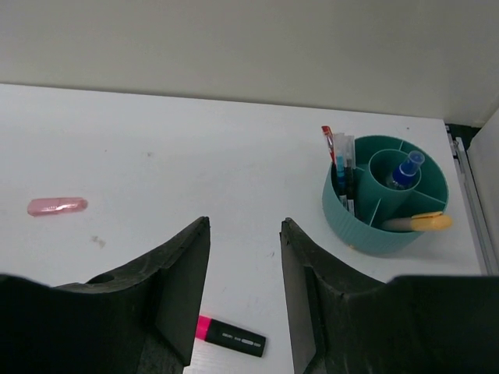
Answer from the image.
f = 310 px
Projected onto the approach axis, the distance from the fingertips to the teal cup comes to 4 inches.
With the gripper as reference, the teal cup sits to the right.
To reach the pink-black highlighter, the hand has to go left.
